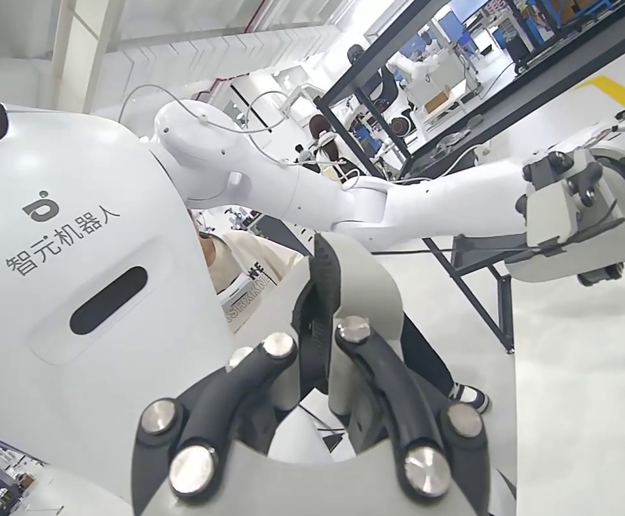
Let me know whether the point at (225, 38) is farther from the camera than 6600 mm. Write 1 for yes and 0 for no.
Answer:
0
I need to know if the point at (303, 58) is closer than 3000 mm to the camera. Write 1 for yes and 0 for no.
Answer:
0
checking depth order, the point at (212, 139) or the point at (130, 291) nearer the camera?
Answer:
The point at (130, 291)
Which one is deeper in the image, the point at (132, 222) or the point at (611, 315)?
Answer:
The point at (611, 315)
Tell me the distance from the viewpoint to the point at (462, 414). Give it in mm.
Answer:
65 mm
